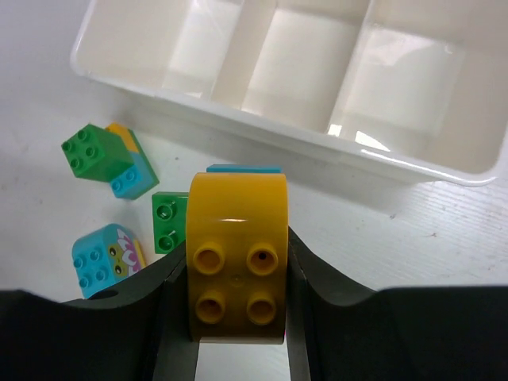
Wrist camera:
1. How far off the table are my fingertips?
12.5 cm
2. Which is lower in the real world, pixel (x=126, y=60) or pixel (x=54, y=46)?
pixel (x=54, y=46)
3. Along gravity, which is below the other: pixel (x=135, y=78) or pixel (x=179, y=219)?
pixel (x=135, y=78)
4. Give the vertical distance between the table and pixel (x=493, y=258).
0.0 cm
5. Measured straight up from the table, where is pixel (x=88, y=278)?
6.1 cm
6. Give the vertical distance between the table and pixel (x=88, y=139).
6.6 cm
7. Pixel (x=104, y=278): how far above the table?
6.1 cm
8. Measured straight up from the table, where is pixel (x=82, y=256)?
6.0 cm
